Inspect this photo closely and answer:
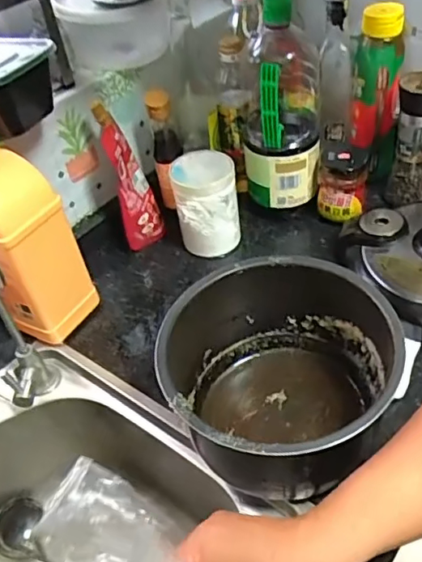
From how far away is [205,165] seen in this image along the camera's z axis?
0.758 m

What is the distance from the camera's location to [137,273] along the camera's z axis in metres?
0.775

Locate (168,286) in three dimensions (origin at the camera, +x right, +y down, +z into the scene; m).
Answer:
(-0.056, 0.009, 0.749)

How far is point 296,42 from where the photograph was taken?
0.693 meters

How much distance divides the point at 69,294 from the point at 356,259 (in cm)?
37.2

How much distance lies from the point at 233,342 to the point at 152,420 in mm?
124

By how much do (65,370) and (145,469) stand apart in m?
0.164

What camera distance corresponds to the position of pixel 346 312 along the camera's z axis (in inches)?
22.13

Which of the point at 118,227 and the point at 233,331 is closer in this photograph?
the point at 233,331

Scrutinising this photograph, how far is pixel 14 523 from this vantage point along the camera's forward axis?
701mm

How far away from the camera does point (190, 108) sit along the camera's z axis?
2.669 ft

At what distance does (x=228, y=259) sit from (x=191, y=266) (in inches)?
2.12

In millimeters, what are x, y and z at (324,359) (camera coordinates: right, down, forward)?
(130, 91, 620)

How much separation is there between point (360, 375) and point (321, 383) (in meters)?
0.045

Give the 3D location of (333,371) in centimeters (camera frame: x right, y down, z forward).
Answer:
(13.8, 10.3, 60.8)

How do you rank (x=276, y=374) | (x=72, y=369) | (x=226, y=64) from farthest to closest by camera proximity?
1. (x=226, y=64)
2. (x=72, y=369)
3. (x=276, y=374)

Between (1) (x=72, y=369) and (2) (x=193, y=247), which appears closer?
(1) (x=72, y=369)

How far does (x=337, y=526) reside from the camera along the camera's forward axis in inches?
12.56

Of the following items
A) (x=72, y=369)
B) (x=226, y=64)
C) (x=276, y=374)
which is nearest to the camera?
(x=276, y=374)

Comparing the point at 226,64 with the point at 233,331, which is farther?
the point at 226,64

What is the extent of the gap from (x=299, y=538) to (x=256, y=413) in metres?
0.253

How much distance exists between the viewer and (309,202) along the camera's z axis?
2.644 feet

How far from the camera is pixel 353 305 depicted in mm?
546
